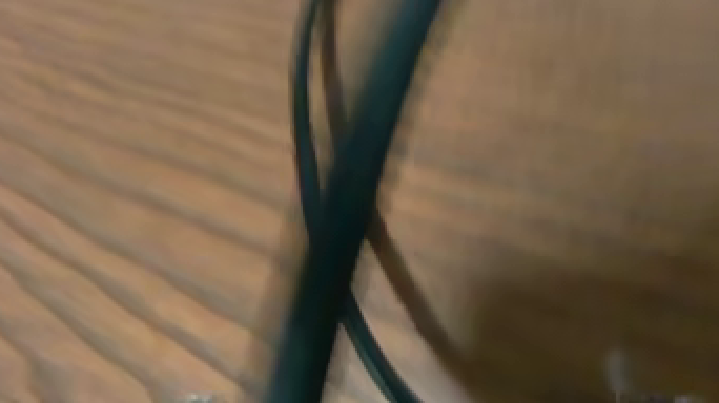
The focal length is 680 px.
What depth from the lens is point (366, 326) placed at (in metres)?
0.150

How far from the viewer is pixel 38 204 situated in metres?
0.208

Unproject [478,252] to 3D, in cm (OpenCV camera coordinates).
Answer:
(2.5, 1.1, 14.4)

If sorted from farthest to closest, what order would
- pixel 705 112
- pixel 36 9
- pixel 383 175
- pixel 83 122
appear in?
pixel 36 9 > pixel 83 122 > pixel 383 175 > pixel 705 112

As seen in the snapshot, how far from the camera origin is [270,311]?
0.533 ft

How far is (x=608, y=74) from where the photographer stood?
141 millimetres

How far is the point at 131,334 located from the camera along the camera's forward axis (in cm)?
17.9

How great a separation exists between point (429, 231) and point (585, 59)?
5.0 centimetres

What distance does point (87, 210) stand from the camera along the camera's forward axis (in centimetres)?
19.8

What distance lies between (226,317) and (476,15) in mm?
94

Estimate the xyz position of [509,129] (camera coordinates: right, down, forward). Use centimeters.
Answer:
(3.3, -1.6, 14.8)

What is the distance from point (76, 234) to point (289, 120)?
0.072 meters

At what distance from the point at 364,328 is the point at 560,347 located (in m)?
0.043

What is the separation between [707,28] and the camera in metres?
0.135

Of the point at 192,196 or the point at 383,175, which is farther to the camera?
the point at 192,196

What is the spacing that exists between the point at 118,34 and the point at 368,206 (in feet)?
0.346

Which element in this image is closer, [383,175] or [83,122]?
[383,175]

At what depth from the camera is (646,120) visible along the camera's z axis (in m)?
0.135

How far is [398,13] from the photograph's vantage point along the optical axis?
16.9 cm

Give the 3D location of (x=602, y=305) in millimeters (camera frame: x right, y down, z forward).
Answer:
(48, 20, 129)

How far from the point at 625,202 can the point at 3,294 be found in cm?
17.4

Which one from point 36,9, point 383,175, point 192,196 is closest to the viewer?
point 383,175
